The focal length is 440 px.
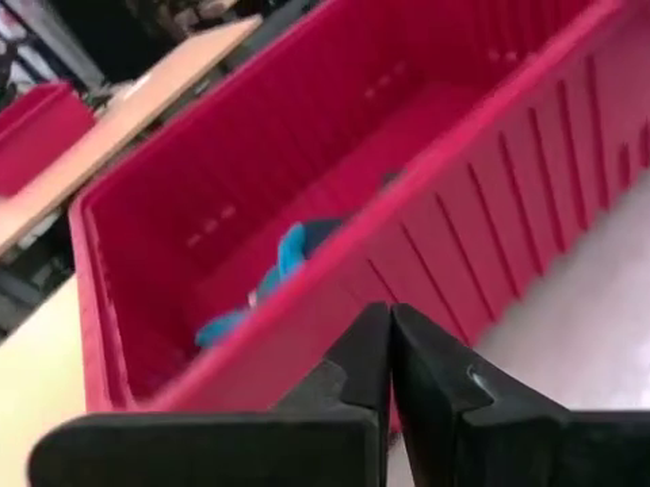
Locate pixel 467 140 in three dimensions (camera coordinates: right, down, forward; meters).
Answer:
(0.085, -0.062, 0.257)

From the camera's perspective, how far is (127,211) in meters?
0.48

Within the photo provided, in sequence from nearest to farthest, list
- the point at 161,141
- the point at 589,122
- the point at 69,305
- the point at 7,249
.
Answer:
the point at 589,122
the point at 161,141
the point at 69,305
the point at 7,249

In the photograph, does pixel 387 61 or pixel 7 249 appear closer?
pixel 387 61

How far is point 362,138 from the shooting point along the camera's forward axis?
0.63m

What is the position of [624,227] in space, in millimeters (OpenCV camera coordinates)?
(286, -15, 402)

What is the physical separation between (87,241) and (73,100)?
197.9 cm

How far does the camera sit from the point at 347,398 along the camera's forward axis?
61mm

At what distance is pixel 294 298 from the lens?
0.24m

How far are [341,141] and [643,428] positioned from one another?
0.60 metres

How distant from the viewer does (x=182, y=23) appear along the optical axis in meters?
3.47

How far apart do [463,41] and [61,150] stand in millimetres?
2011

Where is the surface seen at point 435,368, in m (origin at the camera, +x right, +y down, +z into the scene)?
(0.018, 0.020, 0.070)

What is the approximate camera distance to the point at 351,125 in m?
0.61

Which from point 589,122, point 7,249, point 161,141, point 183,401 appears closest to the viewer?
point 183,401

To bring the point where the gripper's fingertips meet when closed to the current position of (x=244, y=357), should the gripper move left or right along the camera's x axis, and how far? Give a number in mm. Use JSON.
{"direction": "left", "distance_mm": 58}

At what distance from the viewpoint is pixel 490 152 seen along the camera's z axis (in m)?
0.27

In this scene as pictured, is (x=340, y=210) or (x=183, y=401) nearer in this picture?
(x=183, y=401)

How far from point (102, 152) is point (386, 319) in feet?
6.20

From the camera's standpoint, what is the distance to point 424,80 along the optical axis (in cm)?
64.2

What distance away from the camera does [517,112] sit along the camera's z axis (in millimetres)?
268

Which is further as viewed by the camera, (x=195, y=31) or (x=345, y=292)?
(x=195, y=31)

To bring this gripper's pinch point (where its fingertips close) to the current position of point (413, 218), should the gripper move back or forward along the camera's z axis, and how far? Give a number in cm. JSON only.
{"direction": "forward", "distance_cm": 15.0}

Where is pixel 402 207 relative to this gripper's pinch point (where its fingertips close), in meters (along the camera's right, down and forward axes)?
(0.029, -0.041, 0.141)

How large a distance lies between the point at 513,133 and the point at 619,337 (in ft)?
0.67

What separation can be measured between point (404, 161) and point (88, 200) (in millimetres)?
359

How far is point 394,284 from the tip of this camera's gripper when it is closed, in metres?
0.17
